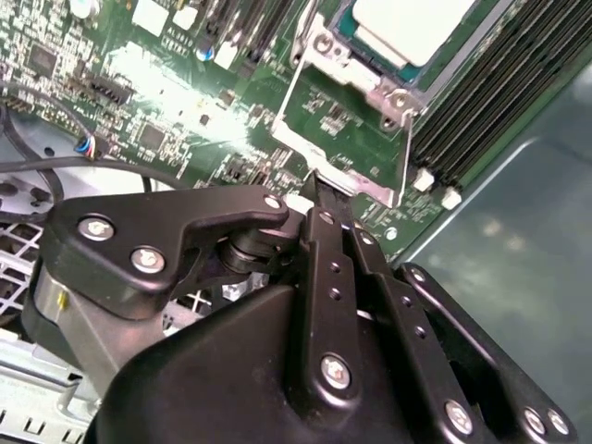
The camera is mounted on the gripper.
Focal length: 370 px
Euclidean distance the point at (129,279) to the point at (465,108) (mm)	180
d(the point at (450,152), the point at (297,178)) (mm)	84
range to the point at (297,178) (mm)	207
